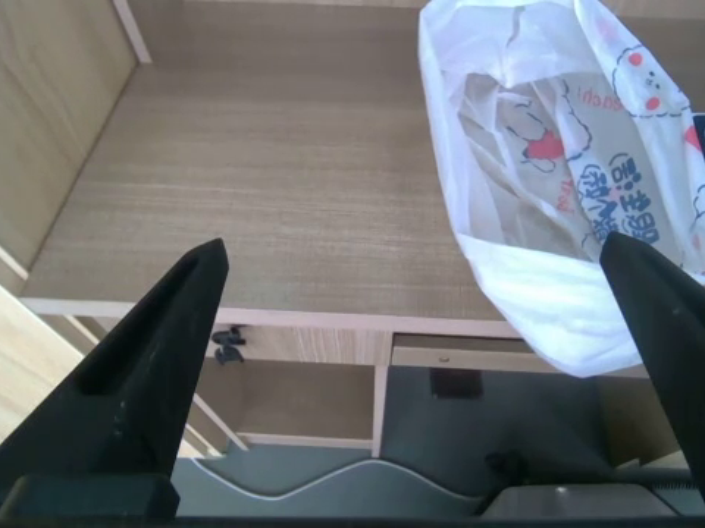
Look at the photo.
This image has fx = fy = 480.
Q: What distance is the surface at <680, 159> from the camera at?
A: The depth is 0.390 m.
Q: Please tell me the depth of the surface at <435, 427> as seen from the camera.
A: Close to 1.035 m.
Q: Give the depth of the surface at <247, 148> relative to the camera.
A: The camera is 0.503 m from the surface at <247, 148>.
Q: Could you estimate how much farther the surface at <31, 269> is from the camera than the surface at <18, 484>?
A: About 0.356 m further away.
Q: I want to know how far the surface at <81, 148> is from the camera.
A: Roughly 0.484 m.
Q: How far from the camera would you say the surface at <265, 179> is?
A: About 0.478 m.
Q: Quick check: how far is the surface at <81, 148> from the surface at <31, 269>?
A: Roughly 0.134 m in a straight line.
